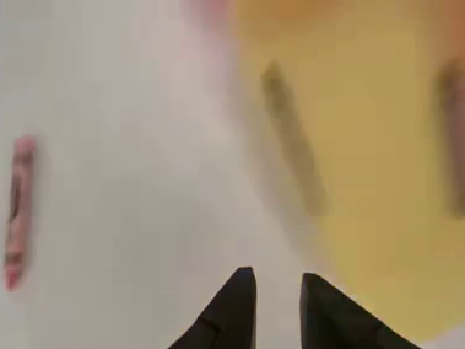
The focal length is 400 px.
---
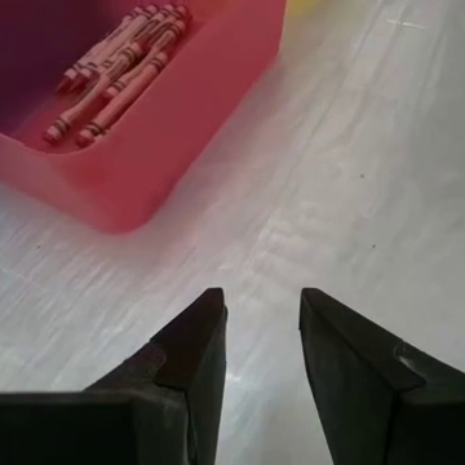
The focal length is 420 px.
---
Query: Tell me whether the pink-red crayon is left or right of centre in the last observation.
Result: Left.
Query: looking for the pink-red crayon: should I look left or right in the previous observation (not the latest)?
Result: Left.
